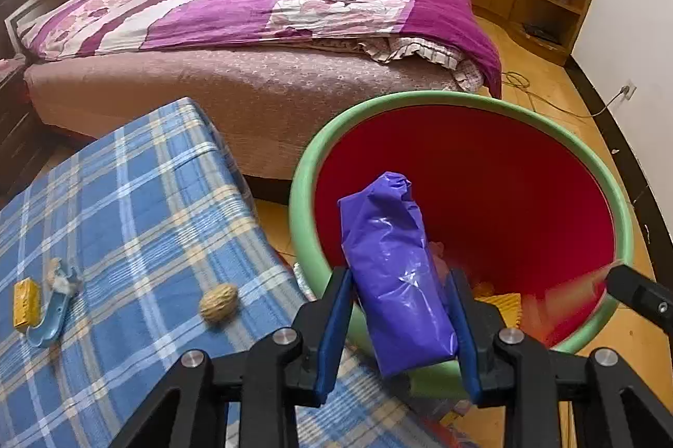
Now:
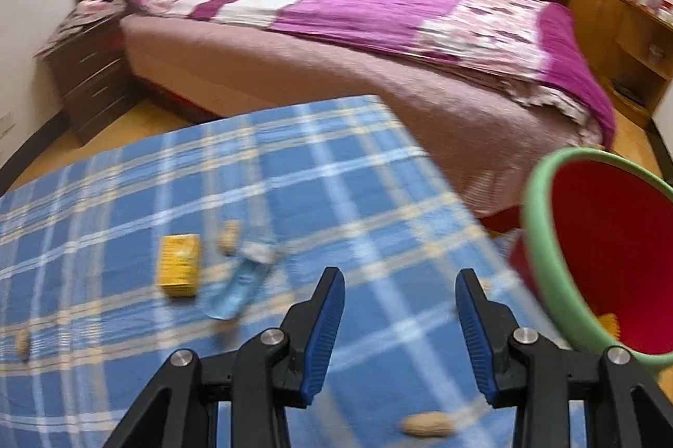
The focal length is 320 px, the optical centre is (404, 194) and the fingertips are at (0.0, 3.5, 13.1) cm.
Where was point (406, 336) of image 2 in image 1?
[163, 350]
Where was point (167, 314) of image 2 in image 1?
[26, 349]
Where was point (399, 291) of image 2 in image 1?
[161, 304]
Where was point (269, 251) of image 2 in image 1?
[67, 282]
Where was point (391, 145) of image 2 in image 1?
[182, 148]
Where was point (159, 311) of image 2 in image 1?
[23, 348]
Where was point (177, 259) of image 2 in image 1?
[21, 301]
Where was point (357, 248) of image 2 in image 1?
[133, 265]
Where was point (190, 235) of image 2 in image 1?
[27, 279]
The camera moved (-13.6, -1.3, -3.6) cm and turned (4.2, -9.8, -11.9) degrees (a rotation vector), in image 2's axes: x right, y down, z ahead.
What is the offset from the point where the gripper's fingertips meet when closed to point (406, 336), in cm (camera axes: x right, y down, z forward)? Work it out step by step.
Match in image 1: (163, 350)
Lens distortion: too large to triangulate
Estimated depth ≈ 18.4 cm
Right of the camera ≈ 0.1 cm
Down from the camera ≈ 8.8 cm
Offset = (right, down, depth) − fingertips = (0.1, 8.8, 18.4) − (0.0, 3.5, 13.1) = (0.1, 5.3, 5.3) cm
Between the fingers? no
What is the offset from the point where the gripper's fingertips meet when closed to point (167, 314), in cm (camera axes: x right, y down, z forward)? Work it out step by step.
Match in image 1: (26, 349)
Lens distortion: too large to triangulate
Estimated depth ≈ 15.7 cm
Right of the camera ≈ -15.7 cm
Down from the camera ≈ 7.9 cm
Offset = (right, down, depth) − fingertips = (-15.7, 7.9, 15.7) − (0.0, 3.5, 13.1) = (-15.7, 4.4, 2.6) cm
Between the fingers? no
